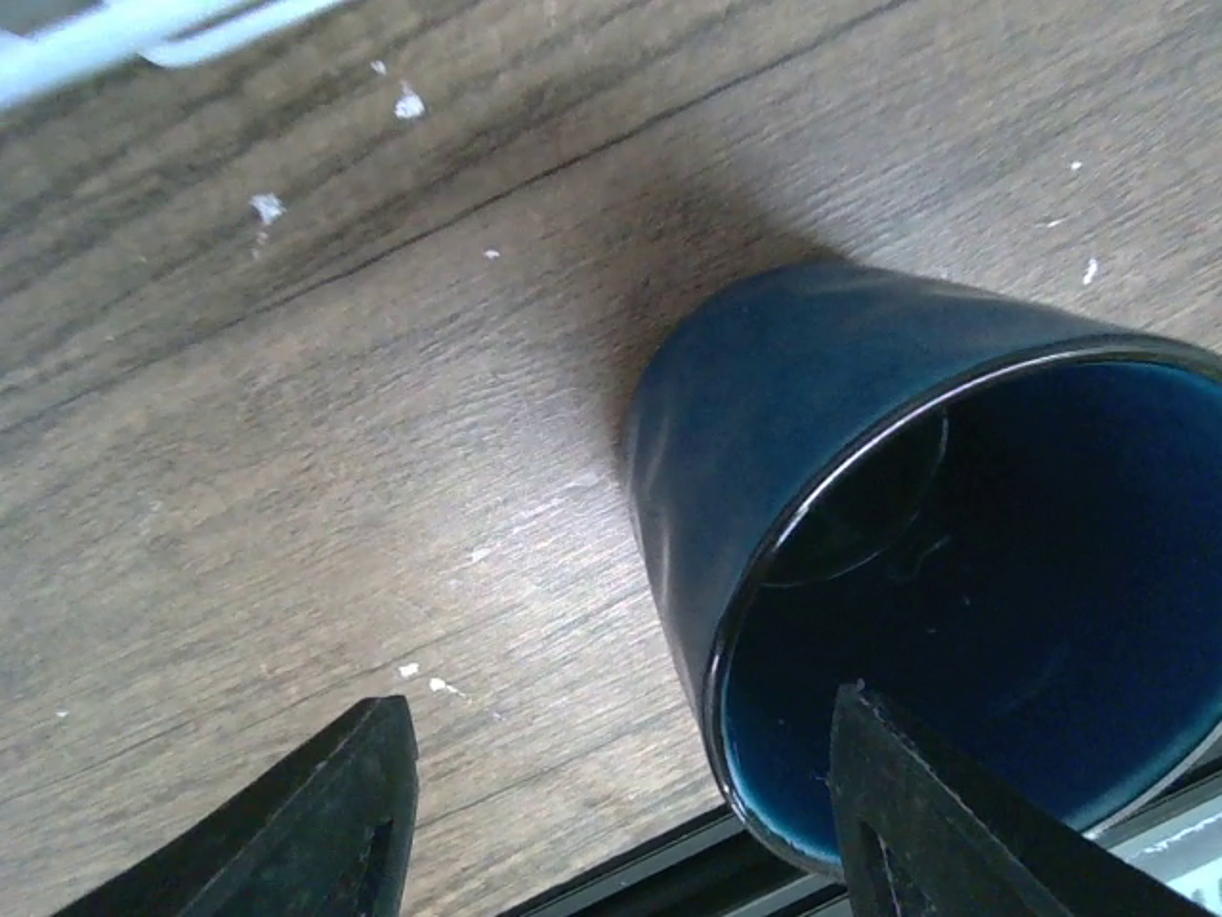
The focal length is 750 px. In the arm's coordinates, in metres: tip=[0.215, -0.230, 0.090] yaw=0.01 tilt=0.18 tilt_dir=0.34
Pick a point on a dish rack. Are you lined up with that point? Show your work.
Dish rack: at (58, 42)
Going straight down, the gripper lands at: (558, 484)
Gap right in the picture ~ -0.081 m
Gap up in the picture ~ 0.088 m
Picture right, in the arm's axes = (cos(yaw), sin(yaw)) = (cos(0.01), sin(0.01)) = (1.000, 0.010)
Picture up, in the arm's axes = (-sin(yaw), cos(yaw)) = (-0.010, 1.000)
Move = gap right * picture right + gap up * picture up = -0.081 * (1.000, 0.010) + 0.088 * (-0.010, 1.000) = (-0.082, 0.087) m
New position = tip + move = (0.215, -0.230) + (-0.082, 0.087) = (0.133, -0.143) m
Distance to move = sqrt((-0.082)**2 + 0.087**2) = 0.120 m
Lined up (within 0.02 m)? 0.120 >= 0.02, so no
